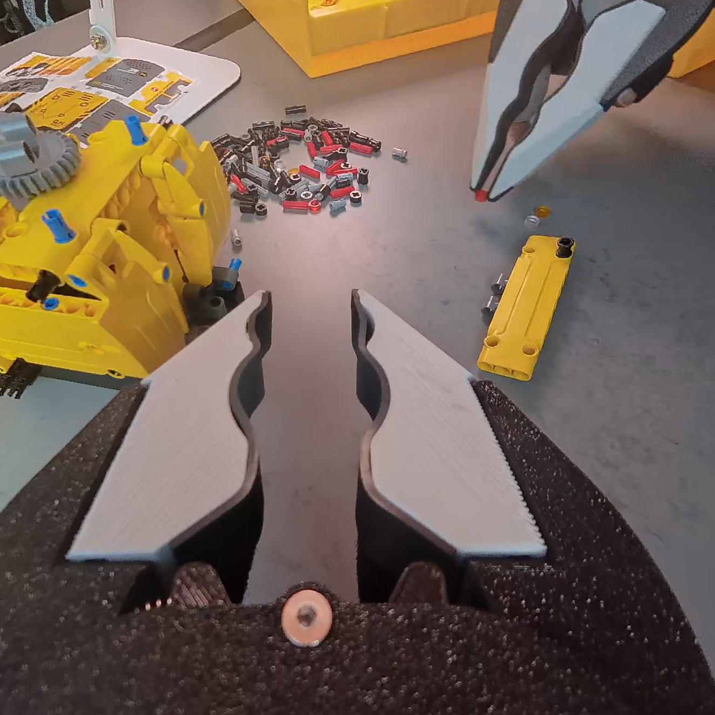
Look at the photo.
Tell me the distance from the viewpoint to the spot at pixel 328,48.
Its depth is about 0.327 m.

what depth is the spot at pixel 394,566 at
I'd estimate 0.079 m.

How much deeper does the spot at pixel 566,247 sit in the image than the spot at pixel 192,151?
Estimated 0.075 m.

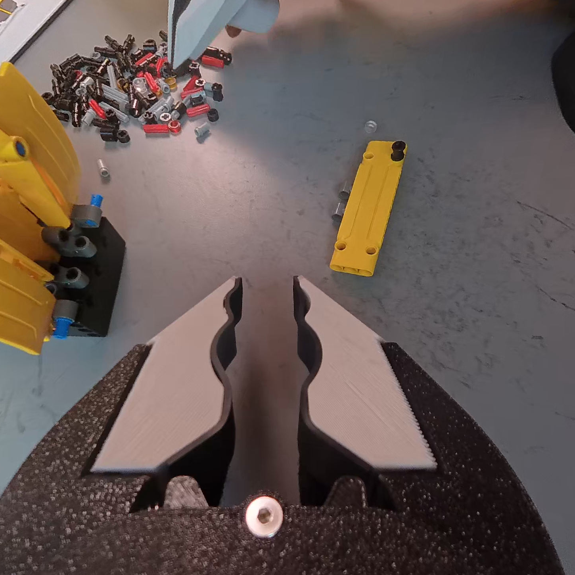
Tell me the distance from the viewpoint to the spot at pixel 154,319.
Its depth is about 0.164 m.

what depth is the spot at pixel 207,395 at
I'd estimate 0.076 m.

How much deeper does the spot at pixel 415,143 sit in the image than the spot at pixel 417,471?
Estimated 0.164 m.

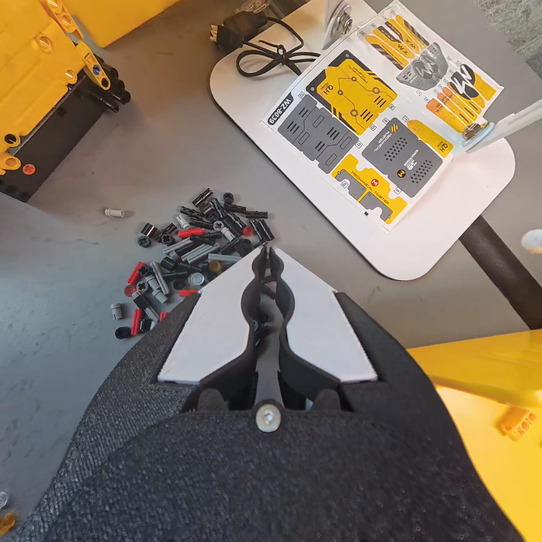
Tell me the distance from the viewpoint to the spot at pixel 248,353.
Its depth is about 0.071 m.

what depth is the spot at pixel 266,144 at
I'd estimate 0.171 m.

